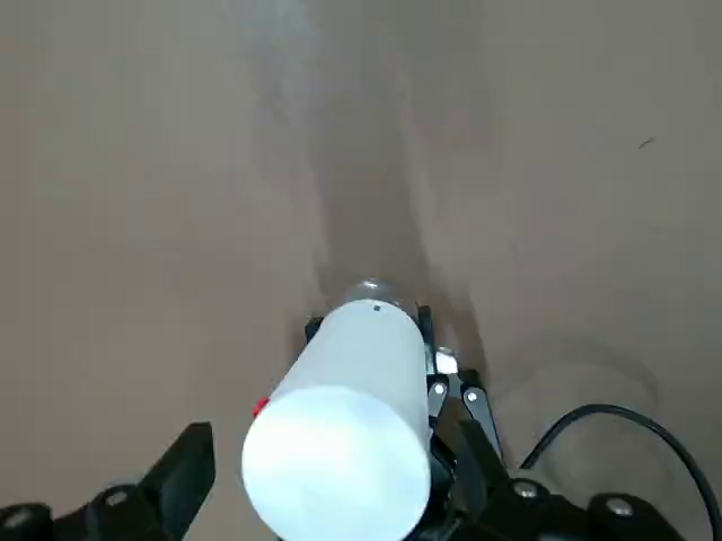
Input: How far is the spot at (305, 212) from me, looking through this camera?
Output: approx. 29.9 centimeters
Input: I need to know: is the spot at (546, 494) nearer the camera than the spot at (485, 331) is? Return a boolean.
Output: true
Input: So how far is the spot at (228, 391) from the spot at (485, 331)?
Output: approx. 19.4 centimeters
